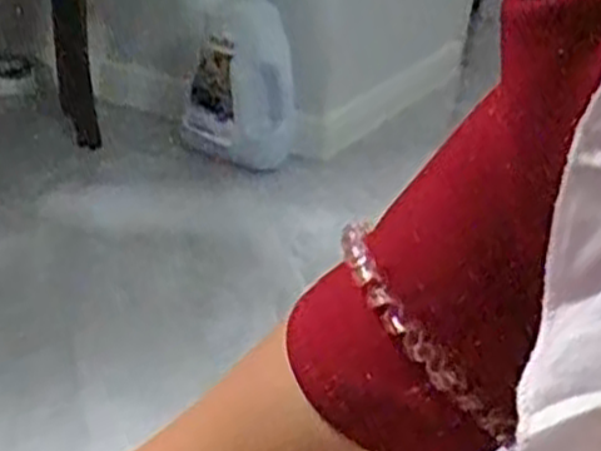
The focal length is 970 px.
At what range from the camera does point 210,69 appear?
1.70 m

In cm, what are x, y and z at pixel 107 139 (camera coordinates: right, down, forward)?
(-32.2, -14.3, 160.3)

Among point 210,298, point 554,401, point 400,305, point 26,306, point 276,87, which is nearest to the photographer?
point 554,401

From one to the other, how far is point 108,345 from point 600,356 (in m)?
1.39

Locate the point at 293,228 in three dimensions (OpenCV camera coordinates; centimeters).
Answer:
(-1.3, 0.6, 174.5)

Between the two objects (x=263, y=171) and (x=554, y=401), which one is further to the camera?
(x=263, y=171)

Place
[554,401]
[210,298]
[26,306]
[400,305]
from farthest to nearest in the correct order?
[210,298], [26,306], [400,305], [554,401]

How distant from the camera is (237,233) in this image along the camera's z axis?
5.357 ft

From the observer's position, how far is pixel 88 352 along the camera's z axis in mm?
1488

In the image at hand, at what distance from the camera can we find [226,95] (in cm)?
173.5

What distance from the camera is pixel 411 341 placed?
0.26 meters

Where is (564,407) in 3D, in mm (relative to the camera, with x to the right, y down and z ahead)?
(49, 34, 183)

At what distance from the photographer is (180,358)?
1.60 meters

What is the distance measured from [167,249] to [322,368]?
124.4 centimetres

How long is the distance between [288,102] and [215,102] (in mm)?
146

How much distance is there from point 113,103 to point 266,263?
0.39m

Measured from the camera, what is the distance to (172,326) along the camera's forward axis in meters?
1.57

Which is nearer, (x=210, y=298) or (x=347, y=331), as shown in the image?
(x=347, y=331)

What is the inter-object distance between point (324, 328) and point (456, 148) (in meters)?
0.06

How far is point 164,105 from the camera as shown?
1726 millimetres

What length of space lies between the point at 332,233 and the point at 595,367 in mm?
1634

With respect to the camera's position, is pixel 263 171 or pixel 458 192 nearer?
pixel 458 192

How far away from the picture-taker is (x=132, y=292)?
1.50 m
